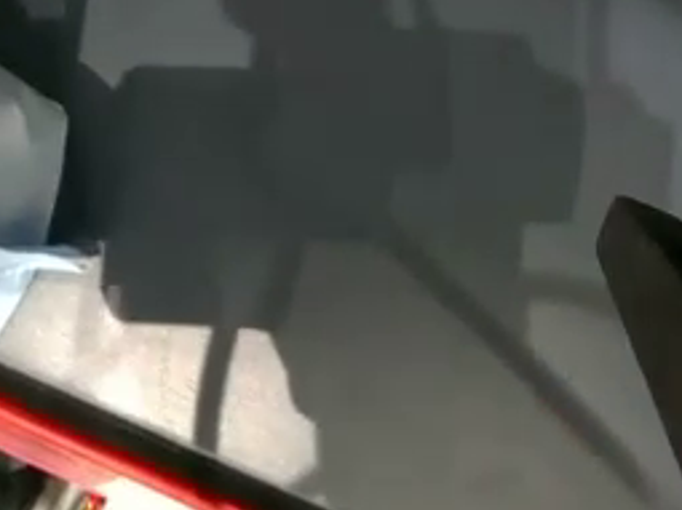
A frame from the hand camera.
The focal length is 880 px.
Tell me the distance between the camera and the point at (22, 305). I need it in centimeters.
about 19.6 centimeters

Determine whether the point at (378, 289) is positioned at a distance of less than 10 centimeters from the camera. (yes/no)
no

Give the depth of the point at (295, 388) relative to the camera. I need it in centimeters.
about 20.4 centimeters

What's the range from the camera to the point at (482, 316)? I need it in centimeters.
about 20.4 centimeters

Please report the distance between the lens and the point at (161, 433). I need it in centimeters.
about 20.5 centimeters

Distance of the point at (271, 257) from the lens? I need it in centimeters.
about 19.9 centimeters

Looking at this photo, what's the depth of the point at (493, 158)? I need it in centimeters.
about 20.0 centimeters

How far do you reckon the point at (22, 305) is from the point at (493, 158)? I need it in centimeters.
about 11.2 centimeters

